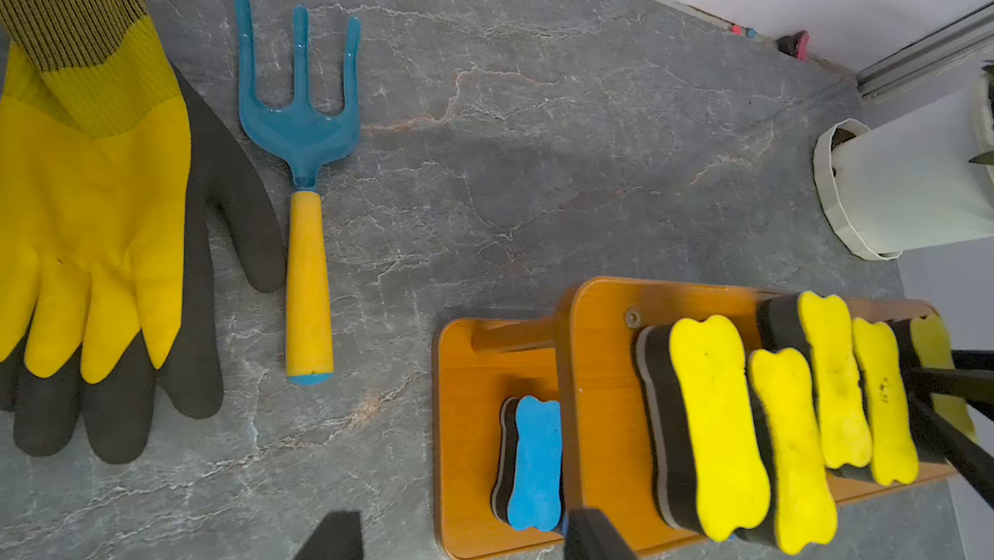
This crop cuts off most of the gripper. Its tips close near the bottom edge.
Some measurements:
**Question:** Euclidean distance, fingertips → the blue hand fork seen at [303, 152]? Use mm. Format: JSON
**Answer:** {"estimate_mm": 232}

